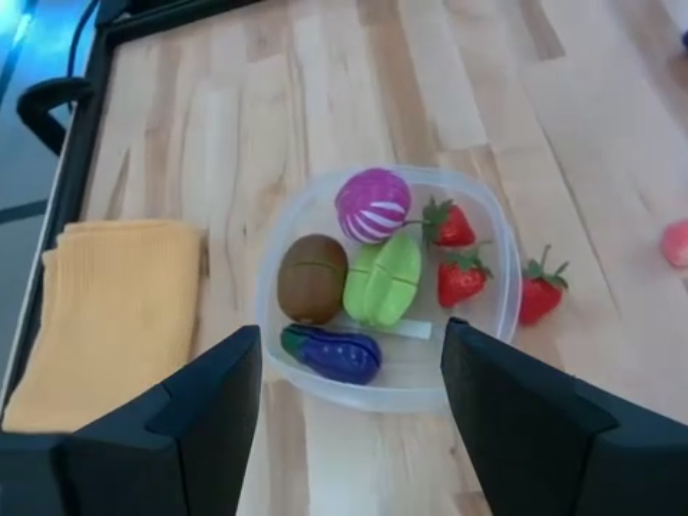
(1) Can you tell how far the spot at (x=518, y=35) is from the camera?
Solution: Close to 45.9 cm.
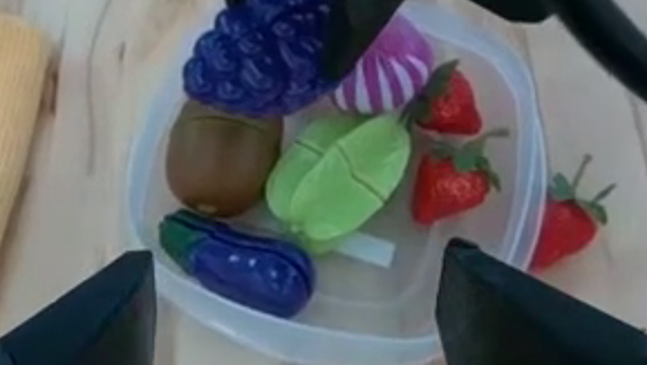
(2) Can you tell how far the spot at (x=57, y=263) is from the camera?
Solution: Close to 33.8 cm.
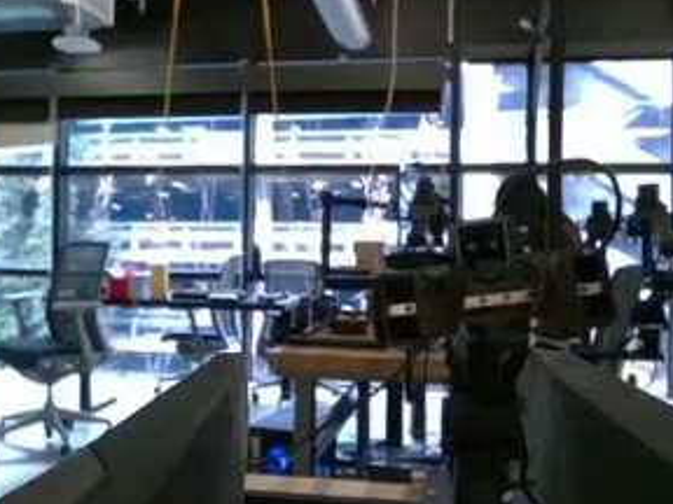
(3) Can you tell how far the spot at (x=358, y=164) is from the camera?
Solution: Close to 498.2 cm.
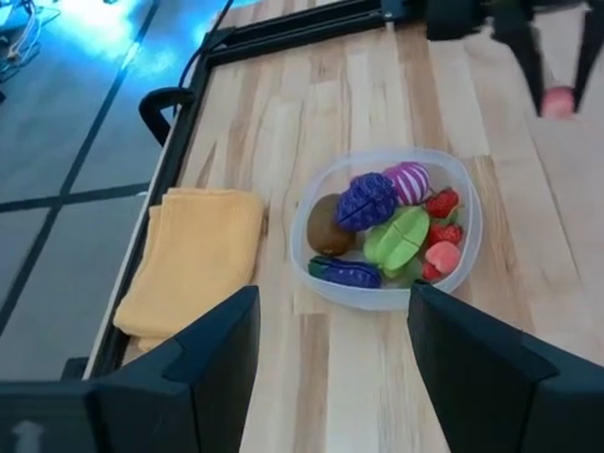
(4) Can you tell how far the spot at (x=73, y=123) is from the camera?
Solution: Close to 249.2 cm.
